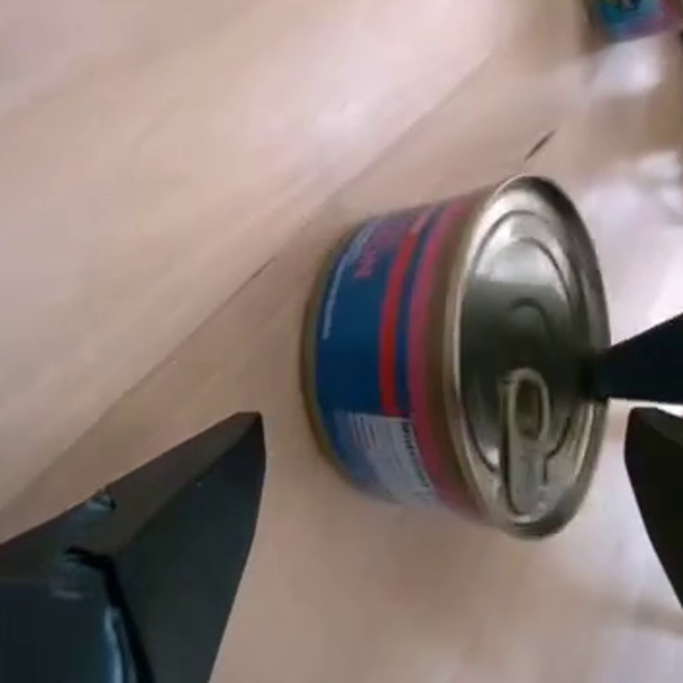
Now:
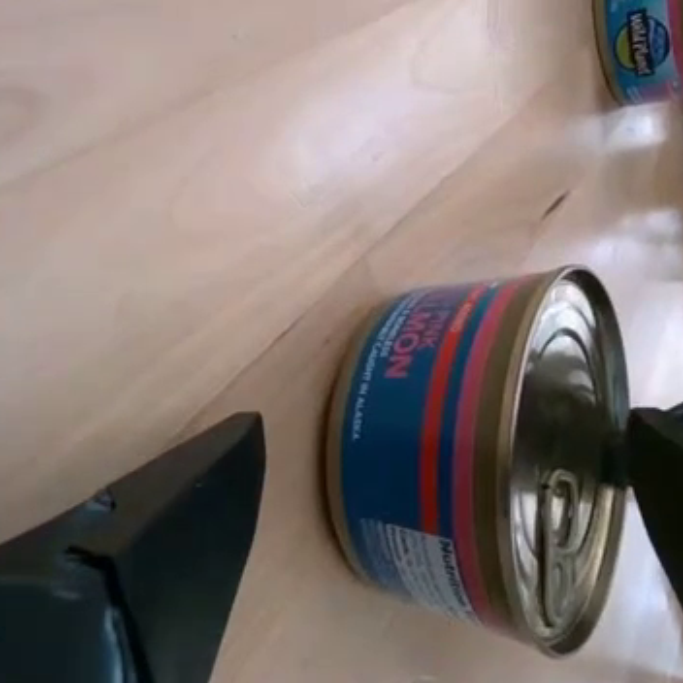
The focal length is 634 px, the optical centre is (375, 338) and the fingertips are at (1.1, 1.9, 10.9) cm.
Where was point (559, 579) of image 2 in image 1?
[526, 471]
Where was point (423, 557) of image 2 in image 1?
[389, 443]
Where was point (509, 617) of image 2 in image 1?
[471, 502]
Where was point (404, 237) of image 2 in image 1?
[376, 179]
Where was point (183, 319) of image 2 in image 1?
[155, 264]
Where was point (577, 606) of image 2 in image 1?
[552, 501]
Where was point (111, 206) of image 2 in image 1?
[78, 156]
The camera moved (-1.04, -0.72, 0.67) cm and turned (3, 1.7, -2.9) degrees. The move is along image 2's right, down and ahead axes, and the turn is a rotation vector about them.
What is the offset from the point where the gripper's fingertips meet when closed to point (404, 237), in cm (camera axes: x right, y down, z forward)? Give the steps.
Same point in image 1: (376, 179)
Lens distortion: small
Corrected for the turn = (376, 179) rotated by (-3, -1.7, 2.9) degrees = (364, 214)
Disparity in x = 364 - 404 = -40 px
Pixels from centre = 364 - 375 = -11 px
Depth = (focal length * move right - pixels from centre * move ahead) / disparity = (634 * (-1.04) - (-11) * 0.67) / (-40) = (-659.36 - (-7.37)) / (-40) = -651.99 / (-40) = 16.3 cm
Right of the camera = (x - centre x) * depth / focal length = (404 - 375) * 16.3 / 634 = 0.7 cm
Down from the camera = (y - centre y) * depth / focal length = (237 - 338) * 16.3 / 634 = -2.6 cm
Offset = (right, down, depth) - fingertips = (0.7, -2.6, 16.3) - (1.1, 1.9, 10.9) = (-0.4, -4.5, 5.4) cm
Between the fingers? no
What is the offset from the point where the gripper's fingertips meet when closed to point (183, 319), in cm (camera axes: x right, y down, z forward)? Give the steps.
Same point in image 1: (155, 264)
Lens distortion: small
Corrected for the turn = (155, 264) rotated by (-3, -1.7, 2.9) degrees = (138, 285)
Disparity in x = 138 - 183 = -45 px
Pixels from centre = 138 - 375 = -237 px
Depth = (focal length * move right - pixels from centre * move ahead) / disparity = (634 * (-1.04) - (-237) * 0.67) / (-45) = (-659.36 - (-158.79)) / (-45) = -500.57 / (-45) = 11.1 cm
Right of the camera = (x - centre x) * depth / focal length = (183 - 375) * 11.1 / 634 = -3.4 cm
Down from the camera = (y - centre y) * depth / focal length = (319 - 338) * 11.1 / 634 = -0.3 cm
Offset = (right, down, depth) - fingertips = (-3.4, -0.3, 11.1) - (1.1, 1.9, 10.9) = (-4.5, -2.2, 0.2) cm
Between the fingers? no
